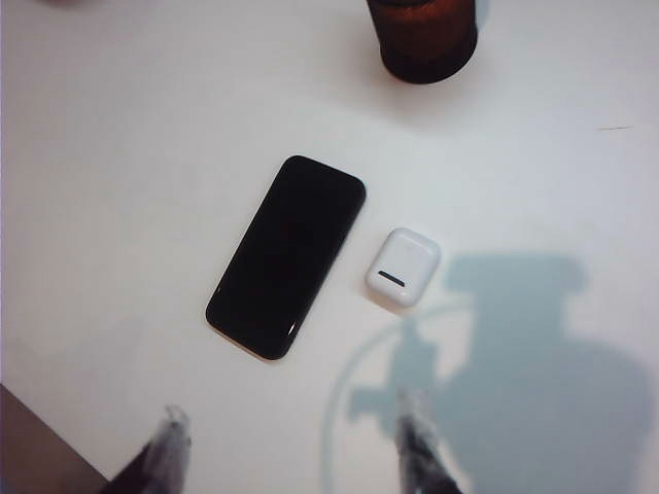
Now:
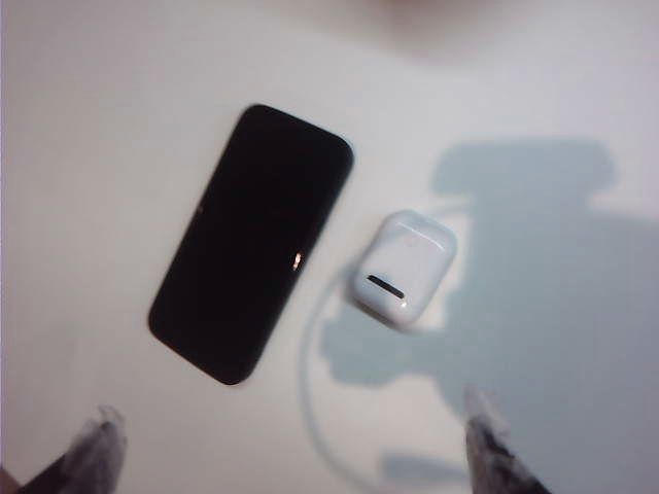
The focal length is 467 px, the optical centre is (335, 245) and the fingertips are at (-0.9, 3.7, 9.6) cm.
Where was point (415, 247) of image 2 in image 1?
[411, 251]
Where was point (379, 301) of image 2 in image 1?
[387, 289]
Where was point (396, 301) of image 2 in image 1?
[400, 288]
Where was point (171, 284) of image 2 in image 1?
[228, 283]
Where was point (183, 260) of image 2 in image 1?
[239, 264]
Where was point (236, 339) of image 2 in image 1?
[278, 323]
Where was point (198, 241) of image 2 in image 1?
[250, 250]
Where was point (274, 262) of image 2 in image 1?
[308, 267]
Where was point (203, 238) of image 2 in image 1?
[254, 247]
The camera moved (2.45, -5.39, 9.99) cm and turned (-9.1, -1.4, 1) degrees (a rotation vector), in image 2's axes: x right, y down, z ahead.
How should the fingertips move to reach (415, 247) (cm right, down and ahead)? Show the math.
Match in image 1: (411, 251)
Lens distortion: small
Corrected for the turn = (411, 251) rotated by (9.1, 1.4, -1) degrees = (423, 175)
Disparity in y = 175 - 247 = -72 px
Pixels from centre = 175 - 245 = -70 px
Depth = (focal length × move down - pixels from centre × move ahead) / disparity = (467 × (-5.39) - (-70) × 9.99) / (-72) = (-2517.13 - (-699.3)) / (-72) = -1817.83 / (-72) = 25.2 cm
Right of the camera = (x - centre x) × depth / focal length = (415 - 335) × 25.2 / 467 = 4.3 cm
Down from the camera = (y - centre y) × depth / focal length = (247 - 245) × 25.2 / 467 = 0.1 cm
Offset = (right, down, depth) - fingertips = (4.3, 0.1, 25.2) - (-0.9, 3.7, 9.6) = (5.2, -3.6, 15.6) cm
Would the fingertips close on that exact spot? no
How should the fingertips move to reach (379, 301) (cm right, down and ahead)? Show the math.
Match in image 1: (387, 289)
Lens distortion: small
Corrected for the turn = (387, 289) rotated by (9.1, 1.4, -1) degrees = (399, 214)
Disparity in y = 214 - 301 = -87 px
Pixels from centre = 214 - 245 = -31 px
Depth = (focal length × move down - pixels from centre × move ahead) / disparity = (467 × (-5.39) - (-31) × 9.99) / (-87) = (-2517.13 - (-309.69)) / (-87) = -2207.44 / (-87) = 25.4 cm
Right of the camera = (x - centre x) × depth / focal length = (379 - 335) × 25.4 / 467 = 2.4 cm
Down from the camera = (y - centre y) × depth / focal length = (301 - 245) × 25.4 / 467 = 3.0 cm
Offset = (right, down, depth) - fingertips = (2.4, 3.0, 25.4) - (-0.9, 3.7, 9.6) = (3.3, -0.7, 15.8) cm
Would the fingertips close on that exact spot? no
